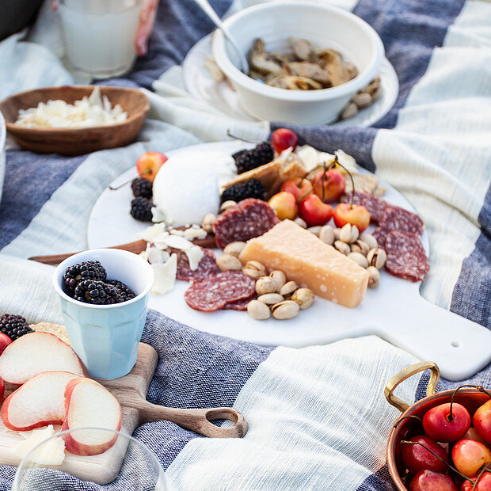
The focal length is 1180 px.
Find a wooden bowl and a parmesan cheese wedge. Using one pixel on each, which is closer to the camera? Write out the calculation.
Wooden bowl: pixel (75, 135), depth ≈ 100.1 cm
Parmesan cheese wedge: pixel (309, 263), depth ≈ 86.1 cm
Compare the depths: 86.1 < 100.1
Closer to the camera: parmesan cheese wedge
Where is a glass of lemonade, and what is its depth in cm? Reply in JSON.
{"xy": [99, 9], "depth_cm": 107.7}
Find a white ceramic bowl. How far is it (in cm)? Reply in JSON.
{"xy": [276, 39], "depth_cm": 110.6}
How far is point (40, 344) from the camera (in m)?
0.80
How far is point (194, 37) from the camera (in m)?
1.16
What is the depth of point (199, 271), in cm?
89.1
